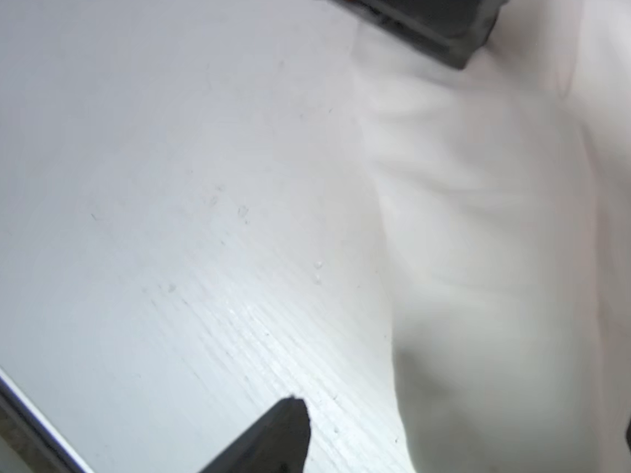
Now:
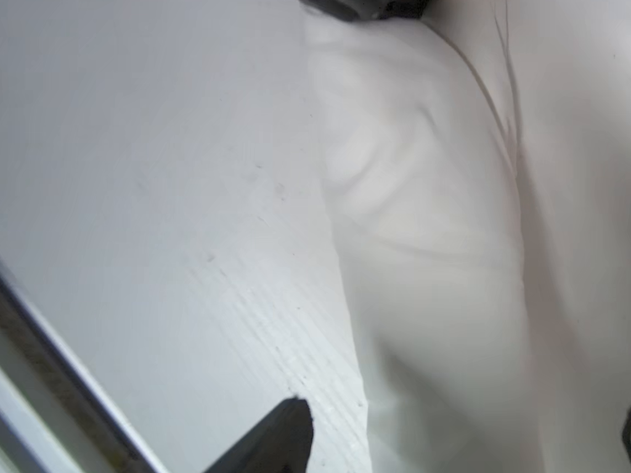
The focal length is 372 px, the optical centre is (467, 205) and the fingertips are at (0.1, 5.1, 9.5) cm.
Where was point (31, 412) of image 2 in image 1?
out of view
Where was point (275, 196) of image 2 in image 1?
[239, 219]
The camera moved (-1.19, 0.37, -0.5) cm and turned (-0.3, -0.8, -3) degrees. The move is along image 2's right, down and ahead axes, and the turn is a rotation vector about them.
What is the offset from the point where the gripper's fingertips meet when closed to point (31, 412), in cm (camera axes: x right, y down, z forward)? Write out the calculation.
In image 1: out of view, so can't triangulate
Depth by eye ≈ 15.6 cm
Right of the camera ≈ -18.4 cm
Down from the camera ≈ 8.1 cm
Offset = (right, down, depth) - fingertips = (-18.4, 8.1, 15.6) - (0.1, 5.1, 9.5) = (-18.5, 3.0, 6.1) cm
Is that point where the fingertips would close? no
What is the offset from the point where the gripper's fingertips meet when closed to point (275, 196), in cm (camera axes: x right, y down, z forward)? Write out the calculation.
In image 1: (239, 219)
Lens distortion: small
Without the rotation = (239, 219) rotated by (0.3, 0.8, 3) degrees = (246, 205)
Disparity in x = 246 - 275 = -29 px
Pixels from centre = 246 - 467 = -221 px
Depth = (focal length · move right - pixels from centre · move ahead) / disparity = (372 · (-1.19) - (-221) · (-0.5)) / (-29) = (-442.68 - 110.5) / (-29) = -553.18 / (-29) = 19.1 cm
Right of the camera = (x - centre x) · depth / focal length = (275 - 467) · 19.1 / 372 = -9.9 cm
Down from the camera = (y - centre y) · depth / focal length = (196 - 205) · 19.1 / 372 = -0.5 cm
Offset = (right, down, depth) - fingertips = (-9.9, -0.5, 19.1) - (0.1, 5.1, 9.5) = (-10.0, -5.6, 9.6) cm
Is that point where the fingertips would close? no
